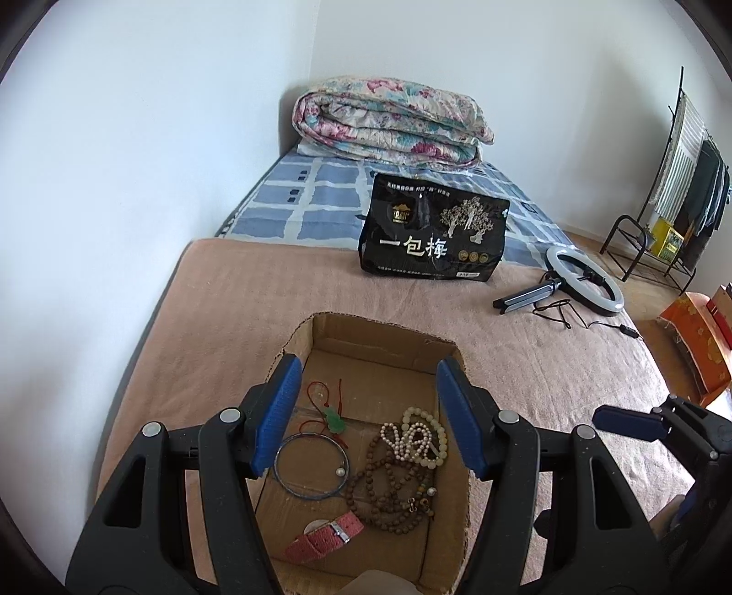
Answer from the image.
**At what distance from the camera does the folded floral quilt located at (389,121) appear?
a. 869 millimetres
b. 579 millimetres**
a

**Is the black snack bag's width under 300 millimetres?
a. Yes
b. No**
a

**Along the viewing direction, how far away is the open cardboard box?
a. 299 millimetres
b. 515 millimetres
c. 885 millimetres
d. 1523 millimetres**
a

**i need the depth for the black snack bag
a. 421 millimetres
b. 780 millimetres**
a

